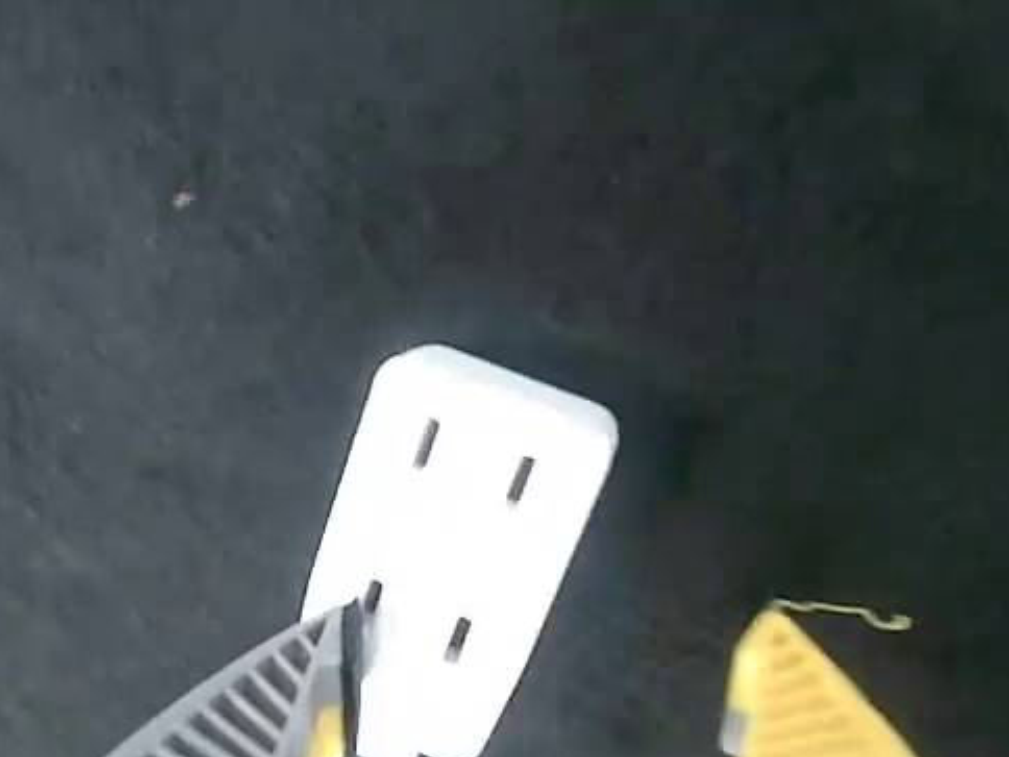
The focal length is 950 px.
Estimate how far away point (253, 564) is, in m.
0.147
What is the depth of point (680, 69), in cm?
12.4
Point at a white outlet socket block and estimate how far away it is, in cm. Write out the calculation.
Position in the image: (465, 532)
Endpoints: (327, 523), (549, 607)
Span in pixels = sqrt((549 - 327)^2 + (607 - 523)^2) = 237 px
Actual span: about 3.0 cm
Depth = focal length * actual span / span in pixels = 950 * 3.0 / 237 = 12.0 cm
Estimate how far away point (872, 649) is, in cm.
13.2
